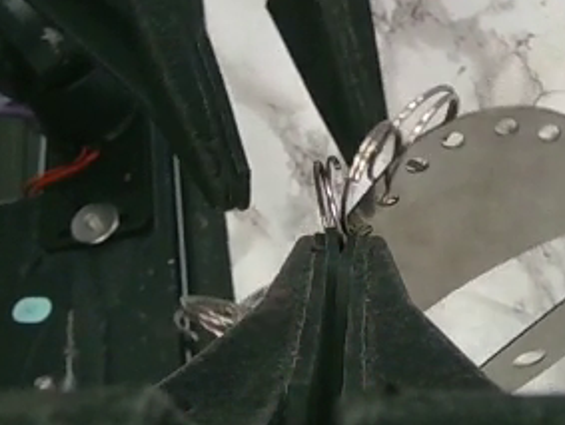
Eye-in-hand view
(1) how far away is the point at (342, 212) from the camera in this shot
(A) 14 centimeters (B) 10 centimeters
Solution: A
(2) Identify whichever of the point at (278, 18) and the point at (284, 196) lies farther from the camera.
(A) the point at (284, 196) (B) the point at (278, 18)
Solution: A
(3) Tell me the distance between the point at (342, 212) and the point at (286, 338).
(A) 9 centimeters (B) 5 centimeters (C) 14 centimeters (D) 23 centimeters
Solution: B
